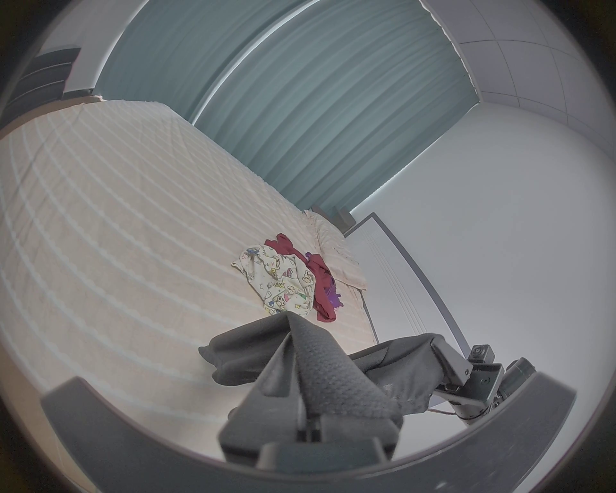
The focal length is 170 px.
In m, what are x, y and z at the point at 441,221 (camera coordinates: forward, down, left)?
(0.962, -0.170, -0.937)

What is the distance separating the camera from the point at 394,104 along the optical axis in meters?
1.149

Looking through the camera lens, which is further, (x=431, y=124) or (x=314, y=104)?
(x=431, y=124)

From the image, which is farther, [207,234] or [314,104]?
[314,104]

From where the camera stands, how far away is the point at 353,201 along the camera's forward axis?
1796 mm

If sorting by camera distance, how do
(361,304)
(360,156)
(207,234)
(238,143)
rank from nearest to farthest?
(207,234), (361,304), (238,143), (360,156)

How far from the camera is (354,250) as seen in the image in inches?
56.21

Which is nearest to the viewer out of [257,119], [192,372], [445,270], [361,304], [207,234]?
[192,372]

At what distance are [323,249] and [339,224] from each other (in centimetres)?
72.8

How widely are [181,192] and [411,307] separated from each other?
49.06 inches

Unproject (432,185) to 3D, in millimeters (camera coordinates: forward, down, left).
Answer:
(1159, -511, -1059)

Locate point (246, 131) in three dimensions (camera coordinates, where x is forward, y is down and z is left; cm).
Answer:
(122.8, -100.3, 53.1)

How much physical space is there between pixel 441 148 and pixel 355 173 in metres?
0.957

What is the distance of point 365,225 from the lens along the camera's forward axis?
4.918 ft

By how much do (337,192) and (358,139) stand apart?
1.925 feet

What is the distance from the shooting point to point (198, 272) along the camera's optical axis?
401mm

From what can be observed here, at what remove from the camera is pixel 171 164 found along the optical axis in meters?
0.542

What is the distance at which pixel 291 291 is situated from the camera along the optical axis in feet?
1.838

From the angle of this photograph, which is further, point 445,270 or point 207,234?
point 445,270

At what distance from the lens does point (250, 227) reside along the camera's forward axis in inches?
28.51

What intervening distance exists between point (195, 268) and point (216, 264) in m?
0.072

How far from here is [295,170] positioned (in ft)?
4.941

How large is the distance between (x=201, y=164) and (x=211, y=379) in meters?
0.890
